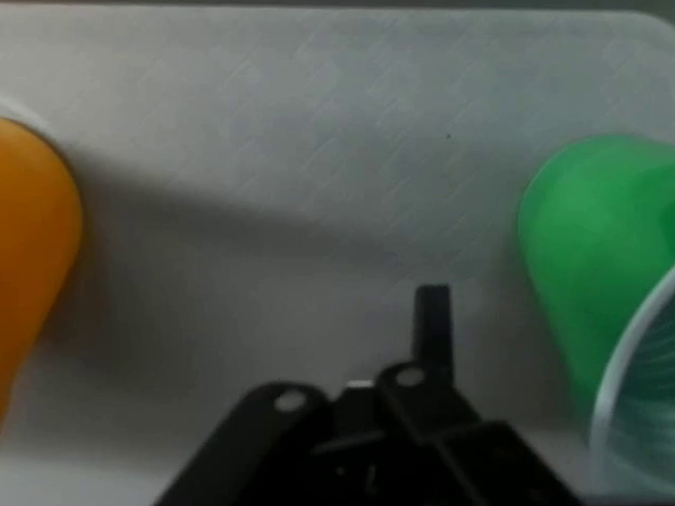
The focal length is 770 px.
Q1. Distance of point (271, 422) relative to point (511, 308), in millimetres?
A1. 154 millimetres.

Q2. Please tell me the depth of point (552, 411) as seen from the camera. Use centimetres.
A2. 26.5 centimetres.

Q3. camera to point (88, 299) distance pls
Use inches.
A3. 9.7 inches.

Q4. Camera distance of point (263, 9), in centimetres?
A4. 21.8 centimetres.

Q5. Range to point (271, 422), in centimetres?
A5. 11.3 centimetres.

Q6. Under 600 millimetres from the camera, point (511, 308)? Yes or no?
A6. Yes.

